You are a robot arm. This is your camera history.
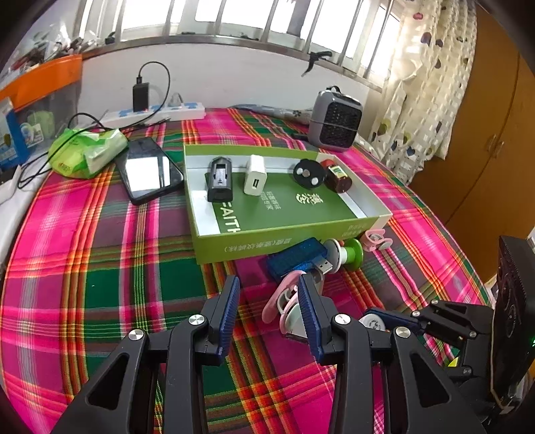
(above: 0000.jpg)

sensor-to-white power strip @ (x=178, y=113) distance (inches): 15.0
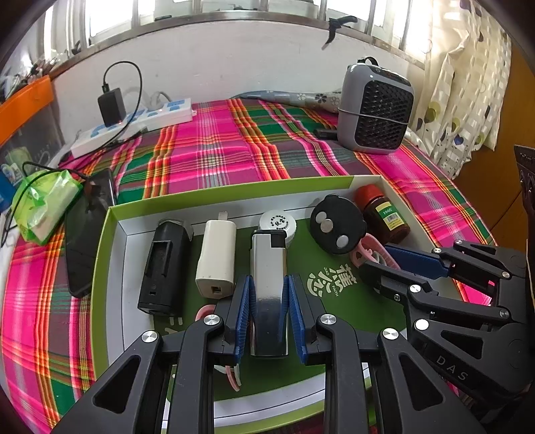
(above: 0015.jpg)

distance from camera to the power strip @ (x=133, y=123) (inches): 10.5
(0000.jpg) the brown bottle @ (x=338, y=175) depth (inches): 11.1
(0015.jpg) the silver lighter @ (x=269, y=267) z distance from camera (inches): 4.7
